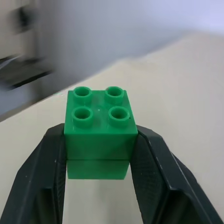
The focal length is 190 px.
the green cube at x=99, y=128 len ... 4.7 cm
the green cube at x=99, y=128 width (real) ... 3.1 cm
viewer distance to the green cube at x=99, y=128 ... 8.3 cm
